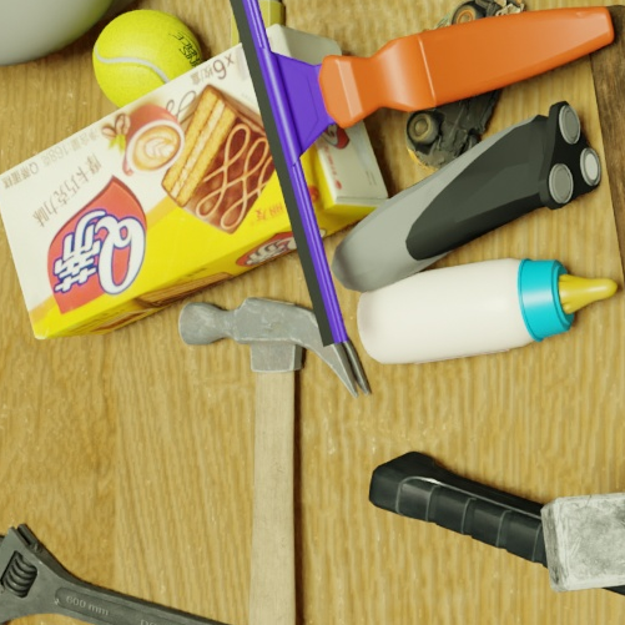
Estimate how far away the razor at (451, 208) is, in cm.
62.7
